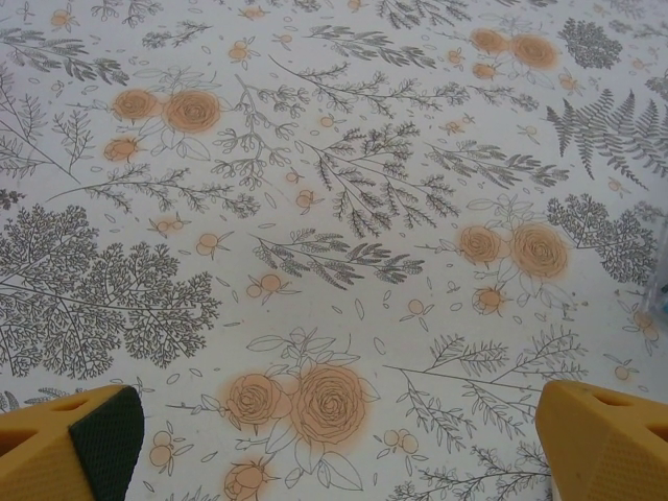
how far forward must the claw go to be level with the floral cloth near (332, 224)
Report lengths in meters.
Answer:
0.182 meters.
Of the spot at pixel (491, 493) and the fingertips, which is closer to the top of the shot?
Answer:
The fingertips.
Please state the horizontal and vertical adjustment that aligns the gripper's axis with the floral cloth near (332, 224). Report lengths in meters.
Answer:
0.002 meters to the left and 0.029 meters down.
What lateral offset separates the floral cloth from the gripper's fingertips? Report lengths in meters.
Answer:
0.002 meters to the left.
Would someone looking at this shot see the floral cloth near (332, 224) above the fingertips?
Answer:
Yes.
